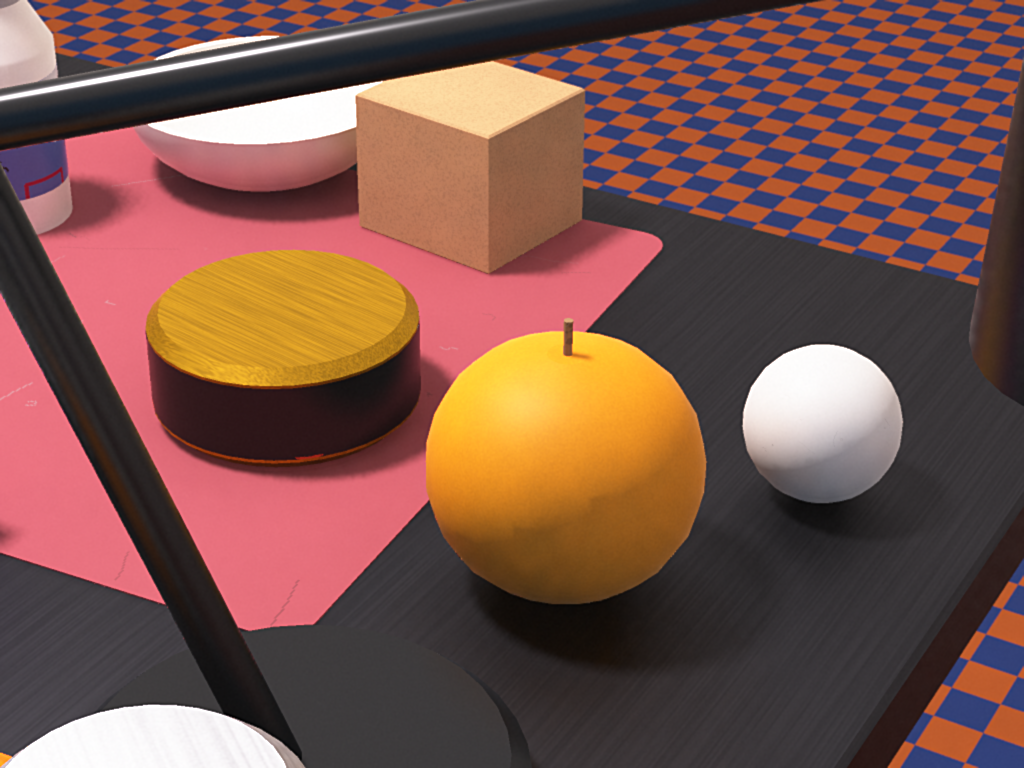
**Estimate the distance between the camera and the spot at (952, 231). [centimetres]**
225.1

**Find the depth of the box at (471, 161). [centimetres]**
71.7

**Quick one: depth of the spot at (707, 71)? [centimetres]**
264.6

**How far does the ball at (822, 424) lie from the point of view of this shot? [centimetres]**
58.3

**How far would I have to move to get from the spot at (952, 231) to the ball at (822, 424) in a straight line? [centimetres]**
172.3

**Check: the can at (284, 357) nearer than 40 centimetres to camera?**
no

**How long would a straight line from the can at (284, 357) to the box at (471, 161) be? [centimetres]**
13.6

